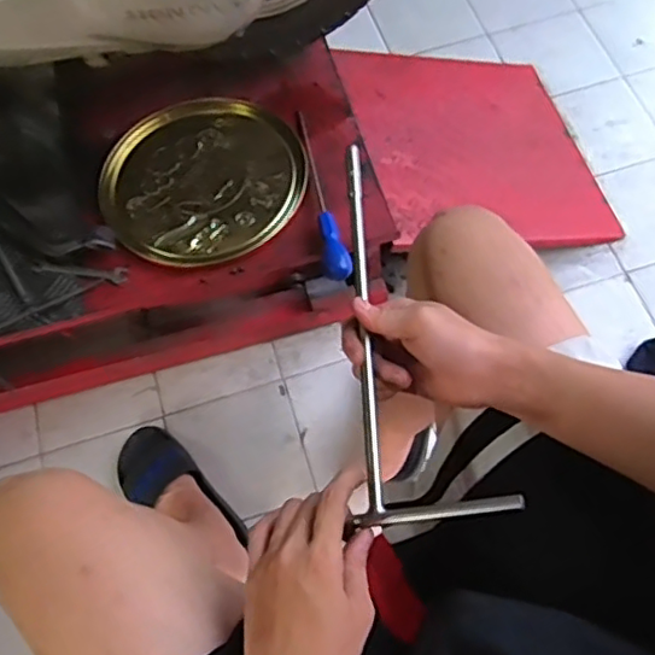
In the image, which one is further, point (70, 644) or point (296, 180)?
point (296, 180)

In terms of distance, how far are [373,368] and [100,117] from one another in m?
0.664

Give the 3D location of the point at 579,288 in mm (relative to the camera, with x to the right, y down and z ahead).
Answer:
(417, -64, 1147)

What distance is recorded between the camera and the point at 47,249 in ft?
2.783

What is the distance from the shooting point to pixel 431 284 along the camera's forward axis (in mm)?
590

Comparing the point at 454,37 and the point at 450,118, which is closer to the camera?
the point at 450,118

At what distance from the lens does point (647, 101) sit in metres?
1.318

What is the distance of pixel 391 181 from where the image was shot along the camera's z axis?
1.106m

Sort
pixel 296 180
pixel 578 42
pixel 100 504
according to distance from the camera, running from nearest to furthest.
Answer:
pixel 100 504
pixel 296 180
pixel 578 42

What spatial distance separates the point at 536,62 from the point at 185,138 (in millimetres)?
805

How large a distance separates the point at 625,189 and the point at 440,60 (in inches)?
16.22

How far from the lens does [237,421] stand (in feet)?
3.645

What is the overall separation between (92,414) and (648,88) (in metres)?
1.175

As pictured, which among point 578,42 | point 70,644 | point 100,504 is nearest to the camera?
point 70,644

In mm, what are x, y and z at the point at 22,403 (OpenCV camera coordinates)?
(-492, 123, 1125)

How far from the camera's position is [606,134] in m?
1.290

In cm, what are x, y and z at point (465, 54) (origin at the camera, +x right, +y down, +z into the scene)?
(27.9, -55.3, 141.7)

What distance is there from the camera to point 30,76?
102.6cm

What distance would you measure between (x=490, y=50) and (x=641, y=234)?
503mm

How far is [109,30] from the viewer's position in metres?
0.673

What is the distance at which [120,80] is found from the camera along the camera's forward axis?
1008mm

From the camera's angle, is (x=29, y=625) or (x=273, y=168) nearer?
(x=29, y=625)

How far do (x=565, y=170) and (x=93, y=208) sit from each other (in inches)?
32.12
